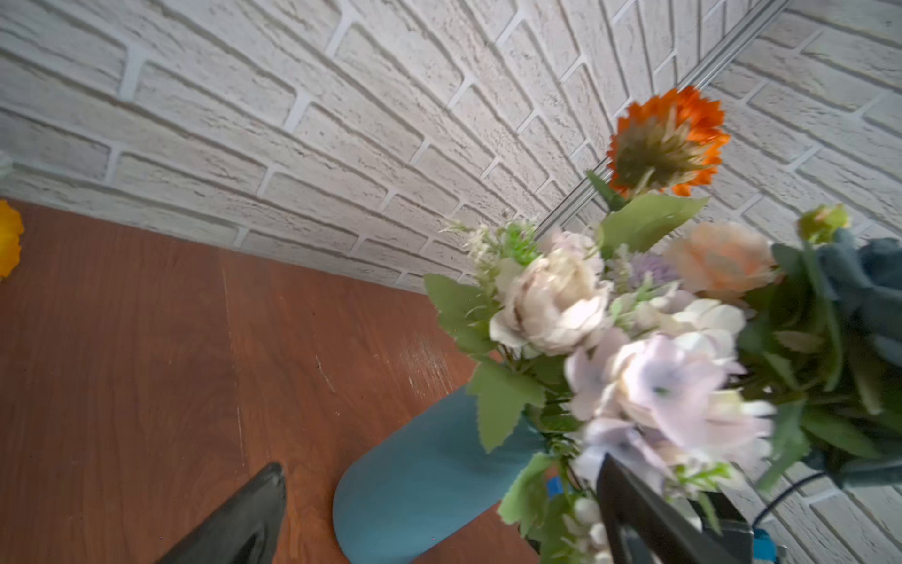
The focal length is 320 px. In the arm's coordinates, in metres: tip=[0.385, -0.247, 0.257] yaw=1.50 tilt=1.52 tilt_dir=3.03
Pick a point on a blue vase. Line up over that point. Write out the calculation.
Blue vase: at (427, 480)
Going straight down, the gripper lands: below the picture
Error right in the picture ~ 0.088 m
Error up in the picture ~ 0.091 m
Picture right, in the arm's axes = (cos(yaw), sin(yaw)) = (cos(1.50), sin(1.50)) = (0.071, 0.997)
Picture up, in the arm's axes = (-sin(yaw), cos(yaw)) = (-0.997, 0.071)
Move = error right * picture right + error up * picture up = 0.088 * (0.071, 0.997) + 0.091 * (-0.997, 0.071) = (-0.084, 0.094) m
New position = tip + move = (0.385, -0.247) + (-0.084, 0.094) = (0.301, -0.153) m
Distance to move = sqrt((-0.084)**2 + 0.094**2) = 0.126 m
Lined up before the move (within 0.02 m)? 0.126 >= 0.02, so no
